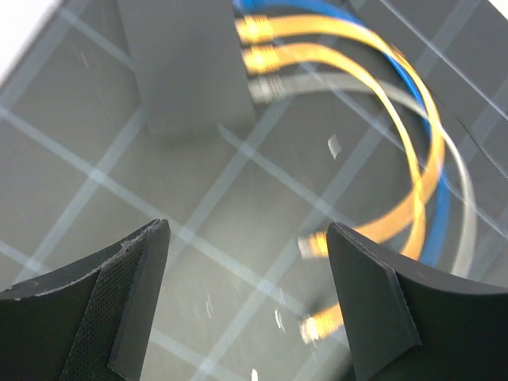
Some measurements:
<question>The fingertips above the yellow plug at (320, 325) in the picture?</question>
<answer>Yes.</answer>
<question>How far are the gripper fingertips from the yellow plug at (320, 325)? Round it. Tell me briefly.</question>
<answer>26 cm, roughly.</answer>
